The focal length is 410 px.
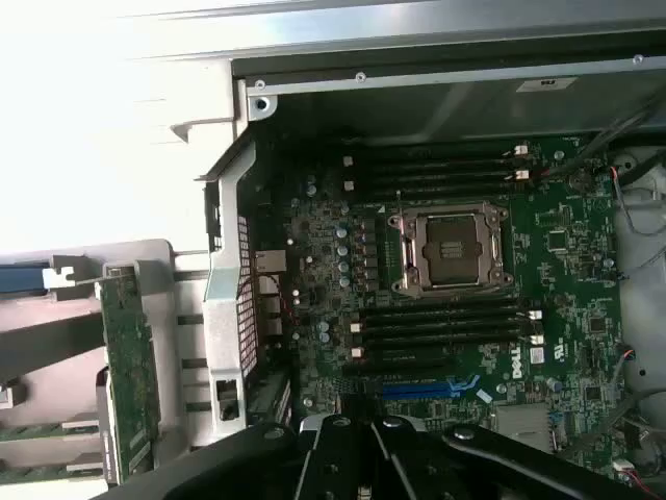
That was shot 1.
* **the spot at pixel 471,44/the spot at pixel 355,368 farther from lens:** the spot at pixel 355,368
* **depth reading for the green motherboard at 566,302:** 34.8cm
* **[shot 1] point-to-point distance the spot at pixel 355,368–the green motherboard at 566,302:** 18.9cm
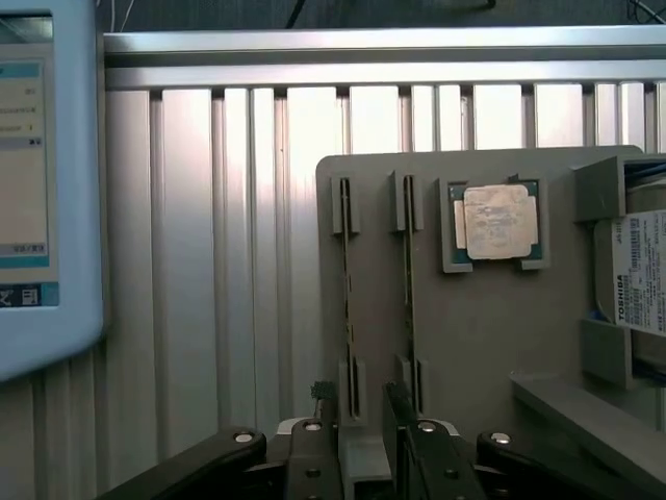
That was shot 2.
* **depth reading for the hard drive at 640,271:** 21.0cm
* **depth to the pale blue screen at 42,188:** 22.7cm
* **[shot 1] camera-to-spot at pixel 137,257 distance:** 36.6cm
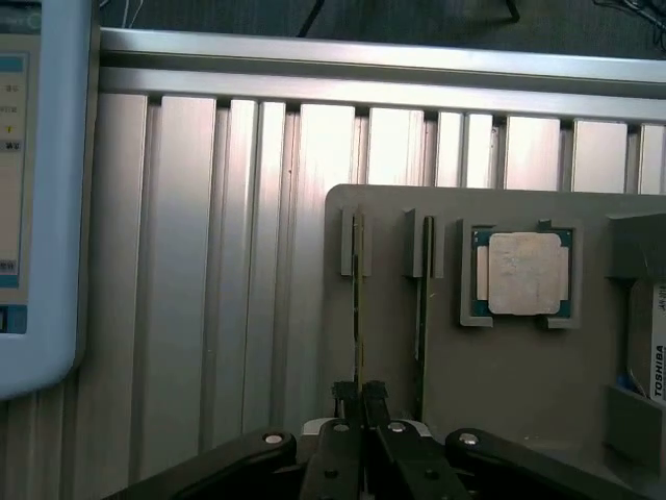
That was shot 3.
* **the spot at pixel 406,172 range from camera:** 23.5cm
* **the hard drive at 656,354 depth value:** 20.2cm
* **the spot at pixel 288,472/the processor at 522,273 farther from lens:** the processor at 522,273
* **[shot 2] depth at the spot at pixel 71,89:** 22.6cm
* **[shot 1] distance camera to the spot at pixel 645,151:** 36.4cm
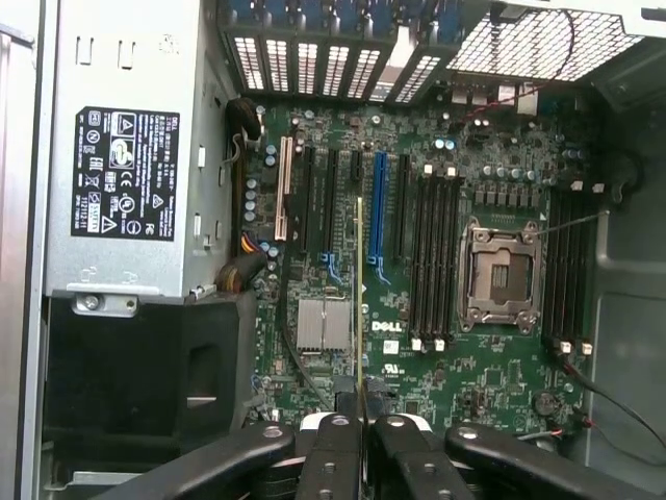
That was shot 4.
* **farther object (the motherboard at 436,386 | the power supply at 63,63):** the motherboard
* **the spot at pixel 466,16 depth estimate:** 24.5cm
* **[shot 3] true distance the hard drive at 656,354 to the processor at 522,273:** 7.4cm
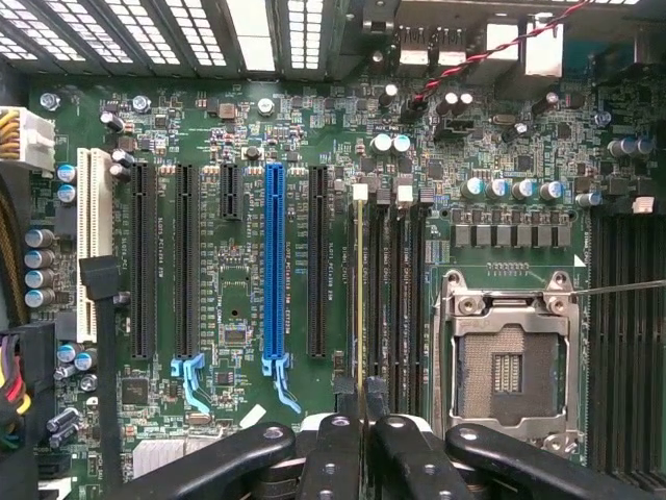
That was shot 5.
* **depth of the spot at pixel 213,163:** 19.6cm
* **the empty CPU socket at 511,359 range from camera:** 20.4cm
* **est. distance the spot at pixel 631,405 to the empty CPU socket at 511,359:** 6.8cm
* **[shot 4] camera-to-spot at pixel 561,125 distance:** 37.2cm
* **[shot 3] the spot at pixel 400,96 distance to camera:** 23.7cm
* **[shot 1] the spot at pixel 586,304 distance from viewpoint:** 34.8cm
